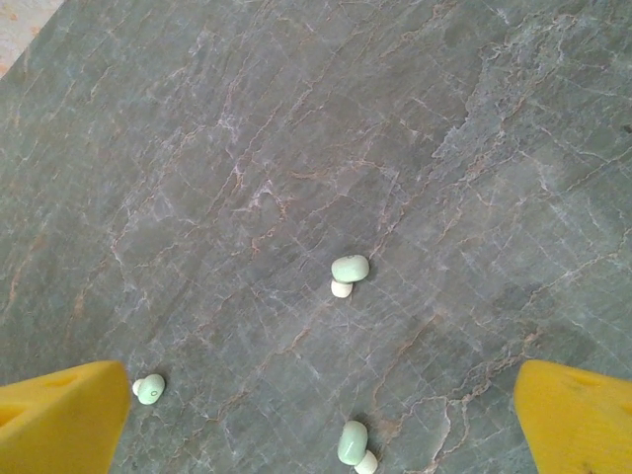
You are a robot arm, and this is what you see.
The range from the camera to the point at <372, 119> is 237 mm.
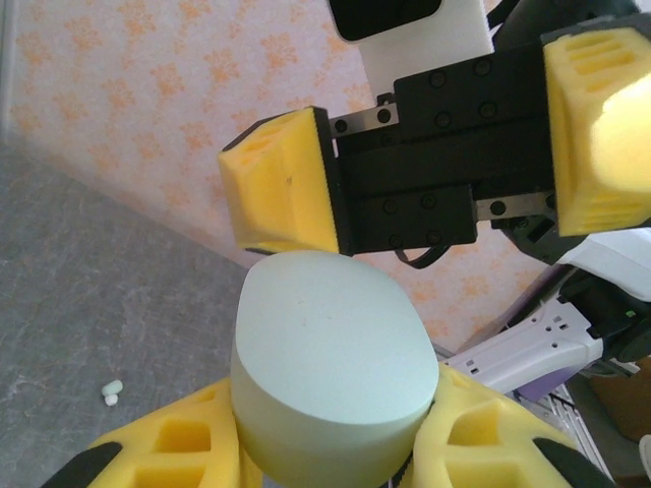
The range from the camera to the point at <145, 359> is 493 mm.
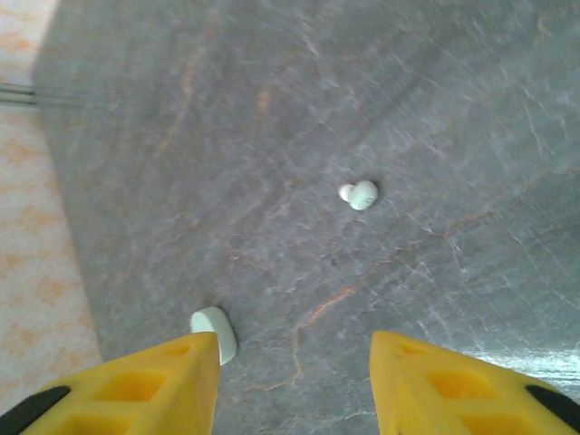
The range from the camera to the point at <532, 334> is 192 mm.
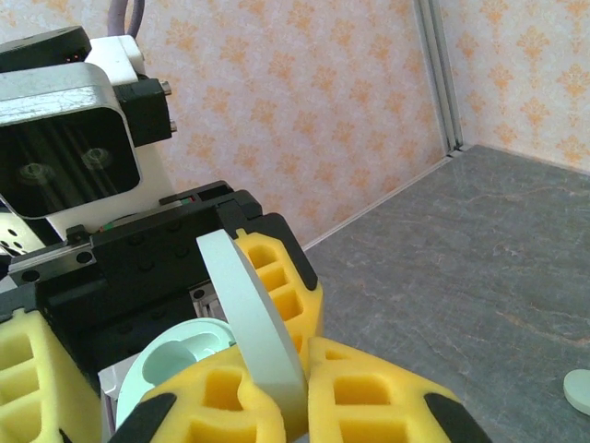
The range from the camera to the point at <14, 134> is 98 mm.
